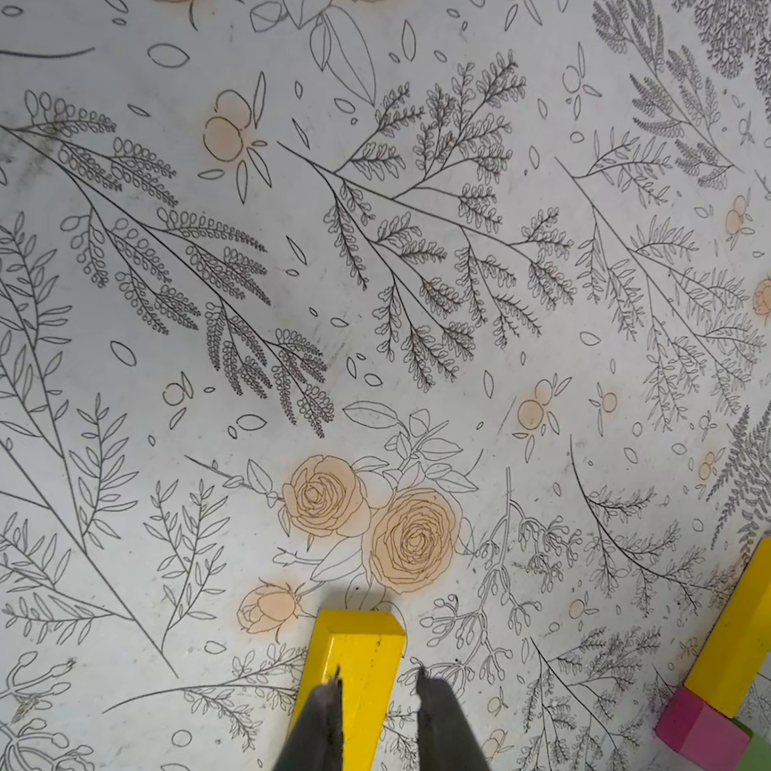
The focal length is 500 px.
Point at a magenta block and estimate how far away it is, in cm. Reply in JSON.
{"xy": [696, 729], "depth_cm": 26.5}
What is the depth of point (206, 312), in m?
0.144
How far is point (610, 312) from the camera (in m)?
0.205
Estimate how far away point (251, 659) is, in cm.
17.0
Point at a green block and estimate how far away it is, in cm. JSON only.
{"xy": [764, 766], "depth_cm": 30.7}
